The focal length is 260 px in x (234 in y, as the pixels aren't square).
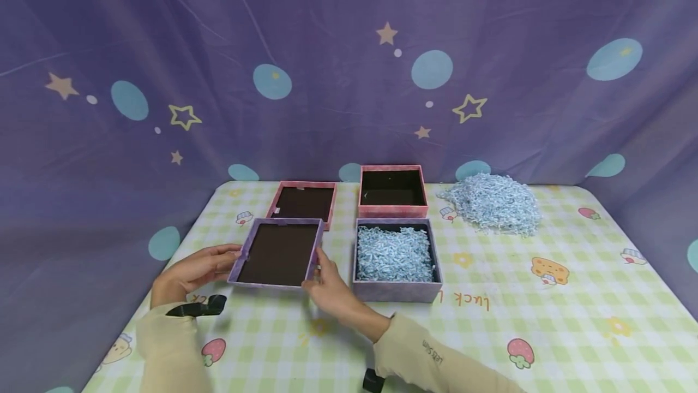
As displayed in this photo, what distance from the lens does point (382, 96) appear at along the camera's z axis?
52.7 centimetres

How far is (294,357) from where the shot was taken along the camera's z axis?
42.9cm

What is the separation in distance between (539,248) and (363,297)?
397mm

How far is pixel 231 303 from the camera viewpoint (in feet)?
1.621

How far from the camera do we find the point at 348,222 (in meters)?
0.637

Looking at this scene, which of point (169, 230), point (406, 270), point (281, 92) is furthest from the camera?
point (169, 230)

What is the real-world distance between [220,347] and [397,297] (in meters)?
0.318

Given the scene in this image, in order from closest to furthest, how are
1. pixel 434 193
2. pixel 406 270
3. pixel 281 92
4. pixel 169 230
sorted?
pixel 406 270, pixel 281 92, pixel 169 230, pixel 434 193

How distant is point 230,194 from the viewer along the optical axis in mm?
706

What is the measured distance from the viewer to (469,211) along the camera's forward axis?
1.980 feet

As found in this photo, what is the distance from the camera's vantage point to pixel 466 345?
17.02 inches

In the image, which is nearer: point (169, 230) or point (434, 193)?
point (169, 230)

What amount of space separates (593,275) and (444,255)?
0.279 metres

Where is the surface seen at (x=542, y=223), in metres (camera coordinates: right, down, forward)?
(0.427, 0.067, 0.595)

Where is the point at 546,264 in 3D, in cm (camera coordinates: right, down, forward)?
(38.6, 15.3, 52.6)

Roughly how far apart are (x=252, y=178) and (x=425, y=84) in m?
0.516

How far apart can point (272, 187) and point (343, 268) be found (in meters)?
0.340

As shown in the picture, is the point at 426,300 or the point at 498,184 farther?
the point at 498,184

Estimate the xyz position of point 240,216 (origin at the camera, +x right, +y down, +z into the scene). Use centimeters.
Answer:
(-29.1, 5.5, 65.6)

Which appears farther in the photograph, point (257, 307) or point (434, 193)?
point (434, 193)

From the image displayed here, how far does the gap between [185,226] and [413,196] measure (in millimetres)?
565

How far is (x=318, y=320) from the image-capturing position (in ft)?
1.514

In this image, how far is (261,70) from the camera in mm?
476
